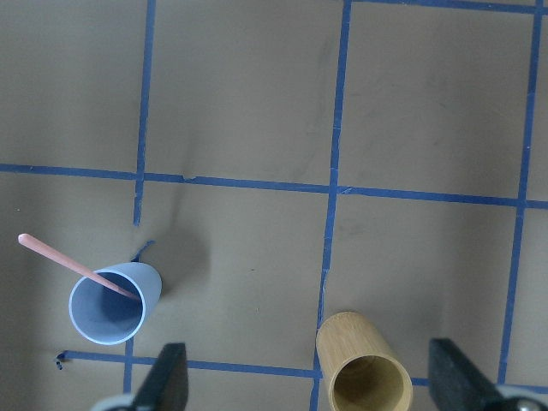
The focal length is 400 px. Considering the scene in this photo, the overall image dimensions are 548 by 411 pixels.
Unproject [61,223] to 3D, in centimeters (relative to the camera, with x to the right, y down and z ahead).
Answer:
(-27.5, 2.2, 51.0)

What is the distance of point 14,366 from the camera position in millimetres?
521

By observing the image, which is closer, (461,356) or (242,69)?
(461,356)

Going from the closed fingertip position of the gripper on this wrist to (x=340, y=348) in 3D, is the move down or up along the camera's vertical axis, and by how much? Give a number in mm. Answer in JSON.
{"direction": "down", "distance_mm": 91}

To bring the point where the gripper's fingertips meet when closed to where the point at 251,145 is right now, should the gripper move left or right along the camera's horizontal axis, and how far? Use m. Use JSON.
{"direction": "left", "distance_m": 0.042}

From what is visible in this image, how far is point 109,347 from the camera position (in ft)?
1.695

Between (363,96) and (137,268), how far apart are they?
1.119 feet

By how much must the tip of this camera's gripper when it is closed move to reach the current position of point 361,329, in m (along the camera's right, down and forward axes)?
(0.085, 0.081, 0.287)

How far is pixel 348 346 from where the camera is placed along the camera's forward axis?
1.344 feet

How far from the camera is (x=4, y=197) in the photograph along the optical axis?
0.510 meters

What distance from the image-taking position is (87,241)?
1.674 feet

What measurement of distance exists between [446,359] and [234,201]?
1.287ft

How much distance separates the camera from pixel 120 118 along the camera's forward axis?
1.645ft

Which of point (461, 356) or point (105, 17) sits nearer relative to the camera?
point (461, 356)

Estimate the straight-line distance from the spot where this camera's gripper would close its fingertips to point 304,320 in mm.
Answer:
361

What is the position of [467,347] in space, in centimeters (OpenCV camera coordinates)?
(24.4, 18.1, 50.6)

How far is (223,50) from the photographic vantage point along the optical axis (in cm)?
49.4

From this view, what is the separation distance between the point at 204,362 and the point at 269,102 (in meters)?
0.343

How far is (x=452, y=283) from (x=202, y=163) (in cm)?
35.0

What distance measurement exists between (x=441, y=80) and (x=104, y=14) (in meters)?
0.427

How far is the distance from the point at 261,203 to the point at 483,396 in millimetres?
404

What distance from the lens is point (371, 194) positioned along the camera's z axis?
1.639 ft

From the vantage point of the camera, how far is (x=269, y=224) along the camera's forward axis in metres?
0.504

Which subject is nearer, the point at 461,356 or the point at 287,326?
the point at 461,356

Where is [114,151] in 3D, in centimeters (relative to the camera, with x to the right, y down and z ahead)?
(-20.4, -6.9, 50.4)
